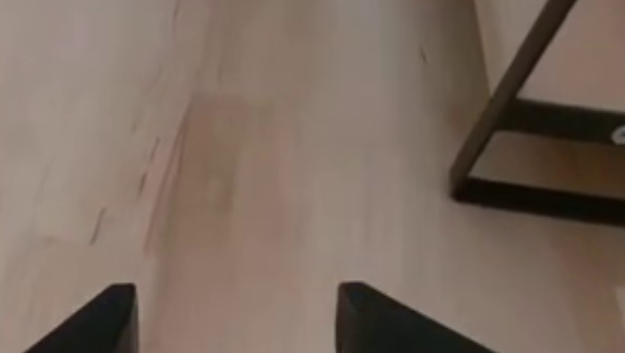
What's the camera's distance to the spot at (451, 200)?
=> It's 24.1 cm away.
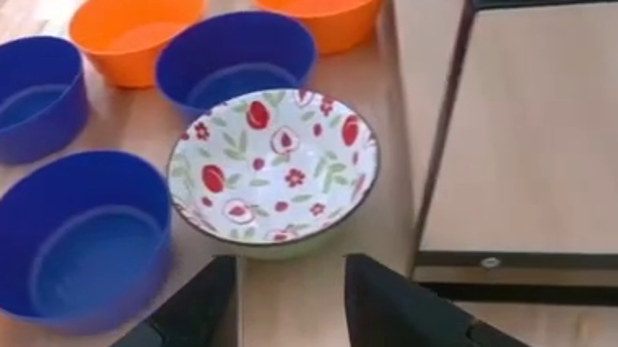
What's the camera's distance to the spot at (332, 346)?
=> It's 28.1 cm away.
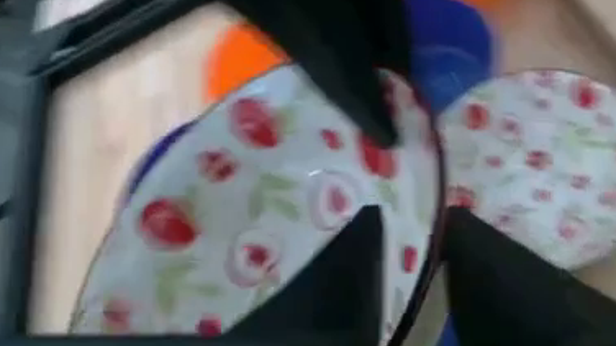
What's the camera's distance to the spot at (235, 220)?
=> It's 15.6 cm away.
